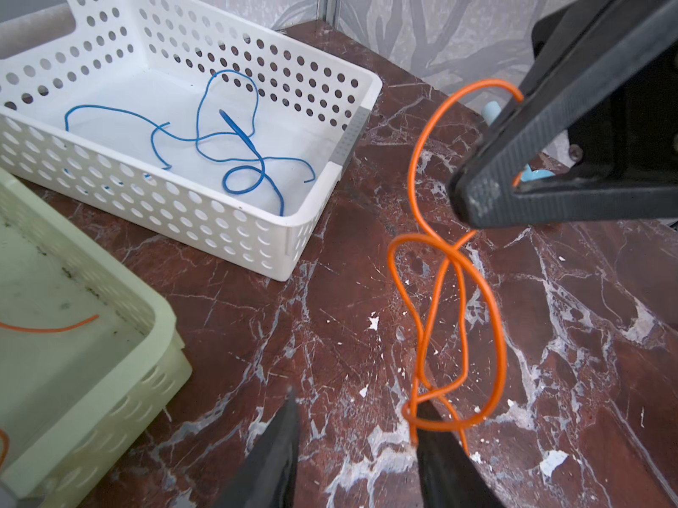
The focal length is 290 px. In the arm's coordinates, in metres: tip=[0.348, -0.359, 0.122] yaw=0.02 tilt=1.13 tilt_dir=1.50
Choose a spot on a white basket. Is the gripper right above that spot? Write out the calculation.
White basket: at (137, 59)
Where the gripper would land: (321, 450)
Gap right in the picture ≈ -0.238 m
Gap up in the picture ≈ 0.350 m
Picture right, in the arm's axes = (cos(yaw), sin(yaw)) = (cos(0.02), sin(0.02)) = (1.000, 0.020)
Picture up, in the arm's axes = (-sin(yaw), cos(yaw)) = (-0.020, 1.000)
Move = gap right × picture right + gap up × picture up = -0.238 × (1.000, 0.020) + 0.350 × (-0.020, 1.000) = (-0.245, 0.345) m
Target = tip + move = (0.348, -0.359) + (-0.245, 0.345) = (0.103, -0.014) m
Length of the move = √((-0.245)² + 0.345²) = 0.423 m
Lined up (within 0.02 m)? 0.423 ≥ 0.02, so no
